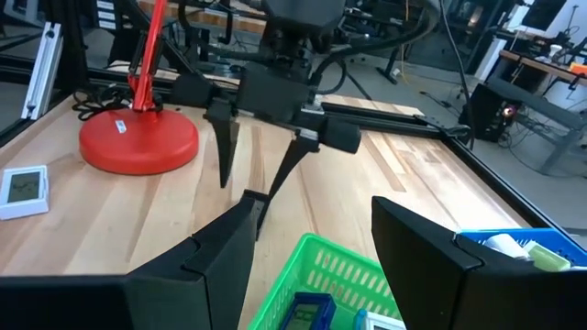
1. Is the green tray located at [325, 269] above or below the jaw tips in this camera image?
Below
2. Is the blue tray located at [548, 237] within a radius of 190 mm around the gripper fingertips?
No
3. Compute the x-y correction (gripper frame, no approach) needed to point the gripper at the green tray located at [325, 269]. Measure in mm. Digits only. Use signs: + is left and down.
-18, 126
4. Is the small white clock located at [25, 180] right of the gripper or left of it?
left
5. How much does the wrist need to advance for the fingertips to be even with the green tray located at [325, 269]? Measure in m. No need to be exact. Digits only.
0.12
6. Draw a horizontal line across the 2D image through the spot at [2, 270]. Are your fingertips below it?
No
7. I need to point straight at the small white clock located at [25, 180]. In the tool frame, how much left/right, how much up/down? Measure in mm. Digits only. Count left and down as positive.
284, 68
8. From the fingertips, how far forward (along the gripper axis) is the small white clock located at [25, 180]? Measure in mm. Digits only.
180
